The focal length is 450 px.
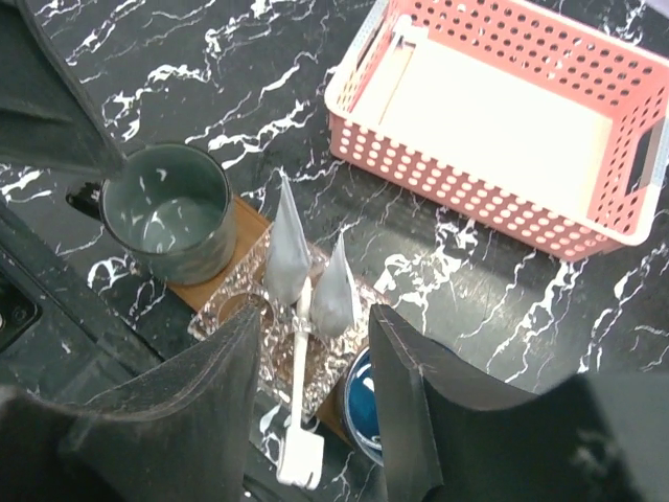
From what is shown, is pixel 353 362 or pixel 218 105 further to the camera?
pixel 218 105

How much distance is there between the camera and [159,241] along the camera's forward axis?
15.33 inches

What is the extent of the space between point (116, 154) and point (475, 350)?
13.33 inches

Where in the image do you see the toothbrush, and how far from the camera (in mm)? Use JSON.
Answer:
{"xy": [300, 382], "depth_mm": 283}

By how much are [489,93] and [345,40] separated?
17.4cm

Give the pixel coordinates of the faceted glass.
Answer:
(236, 298)

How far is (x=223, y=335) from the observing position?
0.369 ft

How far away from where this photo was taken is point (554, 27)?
0.46 m

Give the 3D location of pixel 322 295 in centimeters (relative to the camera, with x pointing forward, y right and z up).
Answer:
(25.1, -0.7, -2.5)

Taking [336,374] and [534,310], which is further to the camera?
[534,310]

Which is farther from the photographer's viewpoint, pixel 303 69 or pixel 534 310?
pixel 303 69

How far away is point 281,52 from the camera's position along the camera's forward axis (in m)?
0.51

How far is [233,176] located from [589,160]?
379 millimetres

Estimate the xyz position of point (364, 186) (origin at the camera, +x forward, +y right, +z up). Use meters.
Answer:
(0.461, 0.030, 0.065)

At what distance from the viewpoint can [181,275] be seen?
0.34m

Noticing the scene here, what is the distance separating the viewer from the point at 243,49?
19.77 inches

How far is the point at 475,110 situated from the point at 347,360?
1.109 ft

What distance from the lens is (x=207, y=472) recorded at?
76mm

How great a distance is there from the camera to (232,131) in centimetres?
46.7
